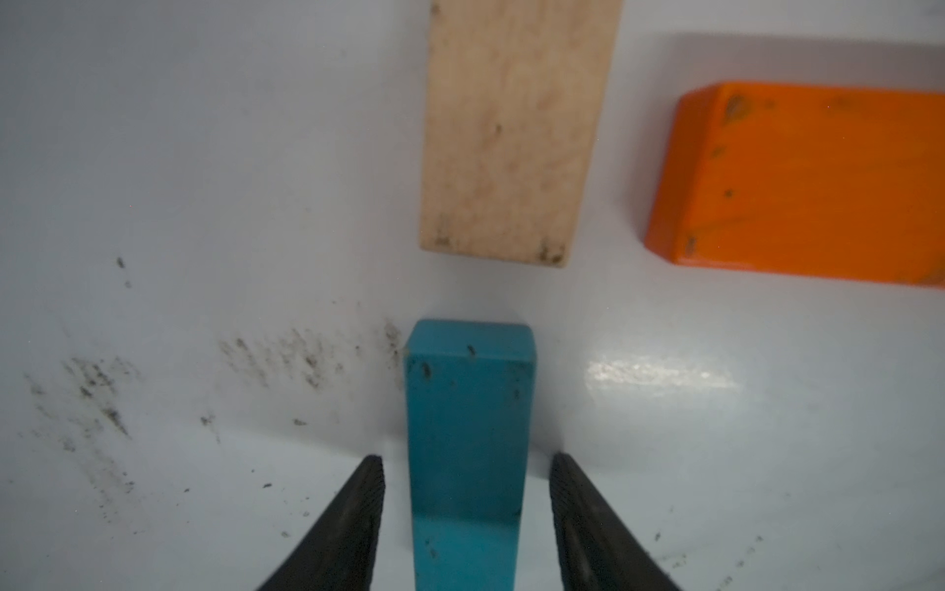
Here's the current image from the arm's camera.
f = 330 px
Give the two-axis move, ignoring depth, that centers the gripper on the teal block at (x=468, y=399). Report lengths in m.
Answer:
0.000 right, then 0.034 up
